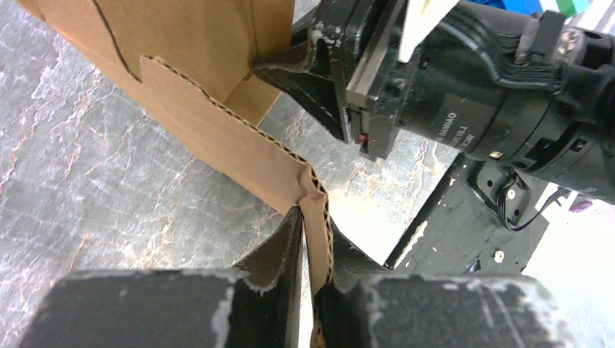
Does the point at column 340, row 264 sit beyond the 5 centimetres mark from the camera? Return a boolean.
True
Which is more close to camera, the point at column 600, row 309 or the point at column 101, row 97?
The point at column 101, row 97.
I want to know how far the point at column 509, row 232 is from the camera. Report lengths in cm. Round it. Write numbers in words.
Twenty-eight centimetres.
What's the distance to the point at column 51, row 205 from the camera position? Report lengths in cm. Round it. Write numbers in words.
Eighteen centimetres.
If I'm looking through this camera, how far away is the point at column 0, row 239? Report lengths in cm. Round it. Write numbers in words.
Seventeen centimetres.
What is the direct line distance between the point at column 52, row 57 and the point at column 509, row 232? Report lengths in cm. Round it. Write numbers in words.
Thirty-six centimetres.
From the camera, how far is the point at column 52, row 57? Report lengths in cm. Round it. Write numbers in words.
Eighteen centimetres.
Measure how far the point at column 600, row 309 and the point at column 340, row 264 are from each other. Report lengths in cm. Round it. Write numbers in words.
Thirty-eight centimetres.
